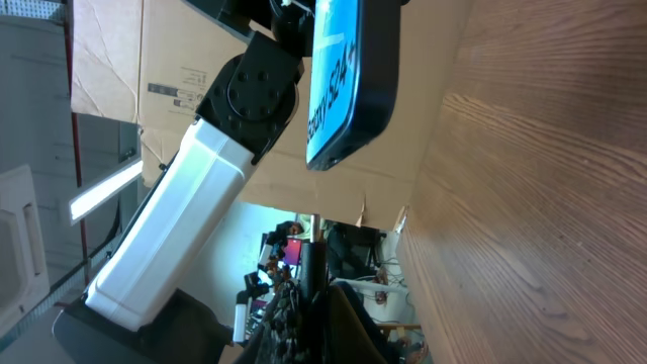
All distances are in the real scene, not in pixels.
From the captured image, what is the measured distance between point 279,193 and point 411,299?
411 millimetres

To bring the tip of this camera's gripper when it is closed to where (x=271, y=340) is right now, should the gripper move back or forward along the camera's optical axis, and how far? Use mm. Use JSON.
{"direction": "back", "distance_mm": 33}

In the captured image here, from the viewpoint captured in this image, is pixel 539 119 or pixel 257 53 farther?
pixel 539 119

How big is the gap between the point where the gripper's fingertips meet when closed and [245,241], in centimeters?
407.0

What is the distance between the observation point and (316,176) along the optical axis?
2.730 ft

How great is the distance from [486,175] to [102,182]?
3.303 m

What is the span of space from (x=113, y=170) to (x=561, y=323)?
3618 millimetres

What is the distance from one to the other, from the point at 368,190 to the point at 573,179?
20.11 inches

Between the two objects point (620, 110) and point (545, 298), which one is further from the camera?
point (545, 298)

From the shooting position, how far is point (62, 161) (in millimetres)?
3030

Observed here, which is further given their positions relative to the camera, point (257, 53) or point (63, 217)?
point (63, 217)

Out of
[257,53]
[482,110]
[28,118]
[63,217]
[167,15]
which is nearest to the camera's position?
[257,53]

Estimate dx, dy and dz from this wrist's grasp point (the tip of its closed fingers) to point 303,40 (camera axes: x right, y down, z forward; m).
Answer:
(-0.011, -0.132, 0.133)

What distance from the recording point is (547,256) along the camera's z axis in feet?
1.158

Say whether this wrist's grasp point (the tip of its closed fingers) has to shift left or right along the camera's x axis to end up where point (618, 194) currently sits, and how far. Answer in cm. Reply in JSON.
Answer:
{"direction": "right", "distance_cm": 26.4}

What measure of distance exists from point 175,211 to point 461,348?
1.469 feet

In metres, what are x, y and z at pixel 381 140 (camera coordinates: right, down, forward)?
(0.145, -0.096, 0.778)

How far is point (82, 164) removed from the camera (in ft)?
10.491

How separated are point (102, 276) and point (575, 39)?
0.541m

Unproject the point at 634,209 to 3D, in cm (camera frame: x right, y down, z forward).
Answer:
(26.4, 2.5, 27.3)

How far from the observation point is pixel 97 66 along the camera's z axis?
74.9 centimetres

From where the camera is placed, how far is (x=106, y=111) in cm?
78.0

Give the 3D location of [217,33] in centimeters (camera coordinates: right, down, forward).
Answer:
(-22.0, -31.5, 70.0)

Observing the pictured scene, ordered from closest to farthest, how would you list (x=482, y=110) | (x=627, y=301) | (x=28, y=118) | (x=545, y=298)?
(x=627, y=301) → (x=545, y=298) → (x=482, y=110) → (x=28, y=118)

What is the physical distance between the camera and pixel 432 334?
0.574 m

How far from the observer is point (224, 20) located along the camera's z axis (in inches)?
9.33

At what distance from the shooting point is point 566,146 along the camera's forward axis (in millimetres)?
357
